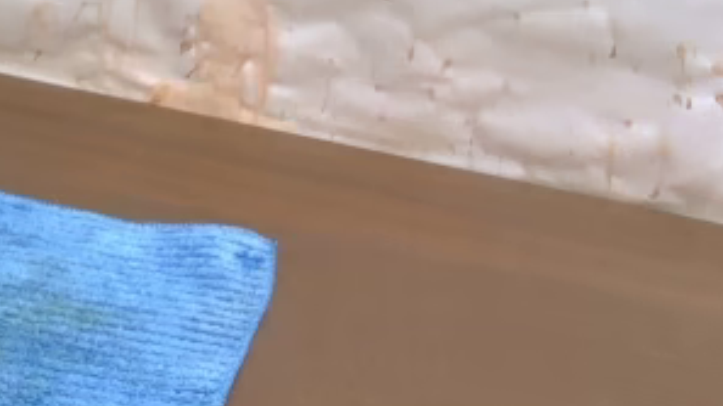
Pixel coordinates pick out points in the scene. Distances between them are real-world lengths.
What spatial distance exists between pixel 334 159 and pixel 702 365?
0.29m

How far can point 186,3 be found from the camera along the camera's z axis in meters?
0.59

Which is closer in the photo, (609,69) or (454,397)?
(454,397)

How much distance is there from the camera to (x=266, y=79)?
2.012 ft

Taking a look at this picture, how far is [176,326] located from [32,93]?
297 mm

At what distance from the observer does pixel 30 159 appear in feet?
1.66

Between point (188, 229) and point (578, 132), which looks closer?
point (188, 229)

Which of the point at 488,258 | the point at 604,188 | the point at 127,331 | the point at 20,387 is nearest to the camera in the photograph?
the point at 20,387

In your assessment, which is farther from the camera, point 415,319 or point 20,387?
point 415,319

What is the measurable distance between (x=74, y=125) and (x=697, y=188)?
0.48 m

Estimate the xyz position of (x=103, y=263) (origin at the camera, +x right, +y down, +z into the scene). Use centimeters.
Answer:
(-13.7, 3.3, 41.8)

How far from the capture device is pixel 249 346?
0.39 meters

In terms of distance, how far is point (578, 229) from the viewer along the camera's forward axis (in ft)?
1.87

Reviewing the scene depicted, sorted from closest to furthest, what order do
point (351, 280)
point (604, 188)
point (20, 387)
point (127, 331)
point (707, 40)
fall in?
point (20, 387)
point (127, 331)
point (351, 280)
point (707, 40)
point (604, 188)

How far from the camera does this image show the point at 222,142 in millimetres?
583

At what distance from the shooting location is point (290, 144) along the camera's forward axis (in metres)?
0.60

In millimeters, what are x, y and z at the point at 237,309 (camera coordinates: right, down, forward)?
(-64, 55, 405)

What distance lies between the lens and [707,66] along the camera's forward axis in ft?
1.94

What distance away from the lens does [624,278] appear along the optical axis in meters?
0.52

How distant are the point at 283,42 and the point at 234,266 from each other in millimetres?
229

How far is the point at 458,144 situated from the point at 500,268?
15.1 centimetres

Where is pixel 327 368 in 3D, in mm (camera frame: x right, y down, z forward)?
(-17, 81, 384)

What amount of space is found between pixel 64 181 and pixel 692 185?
18.38 inches
